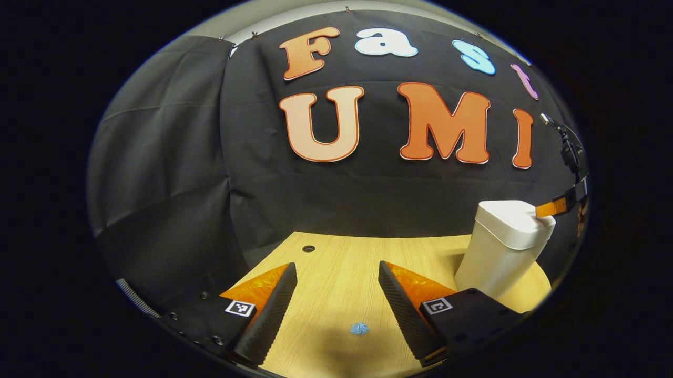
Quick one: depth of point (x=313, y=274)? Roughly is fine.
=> 18 inches
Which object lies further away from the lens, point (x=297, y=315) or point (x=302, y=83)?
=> point (x=302, y=83)
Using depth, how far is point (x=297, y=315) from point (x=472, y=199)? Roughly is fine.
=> 28 inches
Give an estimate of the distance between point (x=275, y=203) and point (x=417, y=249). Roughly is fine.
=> 24 inches
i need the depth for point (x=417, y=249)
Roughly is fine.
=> 21 inches
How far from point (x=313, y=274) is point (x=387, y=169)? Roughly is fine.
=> 19 inches
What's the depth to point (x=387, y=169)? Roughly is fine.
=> 23 inches
